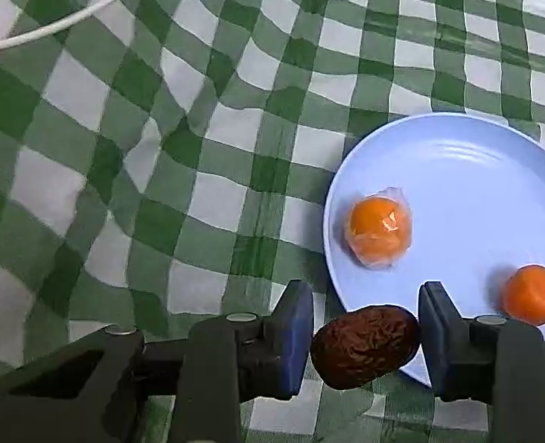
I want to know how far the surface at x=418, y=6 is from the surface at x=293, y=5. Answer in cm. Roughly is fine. 12 cm
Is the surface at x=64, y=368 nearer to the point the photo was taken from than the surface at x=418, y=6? yes
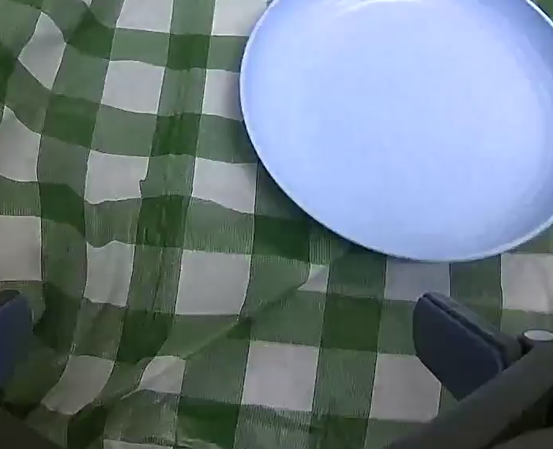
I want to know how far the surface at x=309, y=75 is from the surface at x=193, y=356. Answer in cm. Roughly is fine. 16 cm
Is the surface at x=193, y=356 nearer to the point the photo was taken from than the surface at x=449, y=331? no
